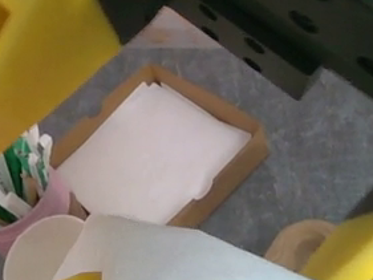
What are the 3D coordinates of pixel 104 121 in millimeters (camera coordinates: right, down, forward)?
(-118, -27, 740)

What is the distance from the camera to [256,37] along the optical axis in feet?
0.456

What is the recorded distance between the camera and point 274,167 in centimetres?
65.6

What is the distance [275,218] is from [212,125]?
0.468 feet

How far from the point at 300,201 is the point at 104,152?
25.9cm

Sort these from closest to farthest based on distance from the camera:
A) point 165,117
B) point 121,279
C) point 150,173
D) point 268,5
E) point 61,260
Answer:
point 121,279 < point 268,5 < point 61,260 < point 150,173 < point 165,117

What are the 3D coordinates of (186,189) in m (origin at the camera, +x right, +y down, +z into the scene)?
(-0.002, 0.057, 0.625)

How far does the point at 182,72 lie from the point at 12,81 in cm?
69.1

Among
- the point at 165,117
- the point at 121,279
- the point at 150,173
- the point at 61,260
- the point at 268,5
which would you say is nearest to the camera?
the point at 121,279

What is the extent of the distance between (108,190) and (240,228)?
6.69 inches

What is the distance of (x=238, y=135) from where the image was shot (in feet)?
2.171

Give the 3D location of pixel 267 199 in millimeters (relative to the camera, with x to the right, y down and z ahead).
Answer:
(92, 68, 632)

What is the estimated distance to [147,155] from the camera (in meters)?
0.682

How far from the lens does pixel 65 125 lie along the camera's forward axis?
79.8cm

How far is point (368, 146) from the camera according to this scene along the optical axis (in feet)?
2.106

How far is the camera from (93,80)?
84.7 cm

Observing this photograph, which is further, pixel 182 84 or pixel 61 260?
pixel 182 84

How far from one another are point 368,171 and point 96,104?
1.312 ft

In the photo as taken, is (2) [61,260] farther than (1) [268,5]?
Yes

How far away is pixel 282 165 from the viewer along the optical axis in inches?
25.84

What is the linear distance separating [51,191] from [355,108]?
15.30 inches

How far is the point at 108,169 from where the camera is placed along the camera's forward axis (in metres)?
0.687
